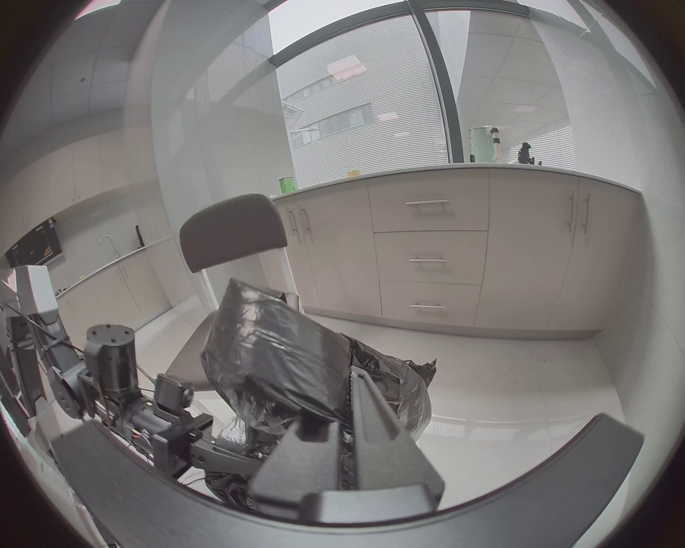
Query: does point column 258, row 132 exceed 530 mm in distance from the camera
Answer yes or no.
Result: yes
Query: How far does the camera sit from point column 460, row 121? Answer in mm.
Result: approx. 696 mm
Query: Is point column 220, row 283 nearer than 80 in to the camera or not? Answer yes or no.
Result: yes
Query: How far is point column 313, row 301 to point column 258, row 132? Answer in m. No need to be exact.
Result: approx. 1.24 m
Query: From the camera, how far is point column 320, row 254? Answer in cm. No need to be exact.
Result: approx. 94 cm
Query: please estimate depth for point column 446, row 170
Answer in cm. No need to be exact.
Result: approx. 53 cm
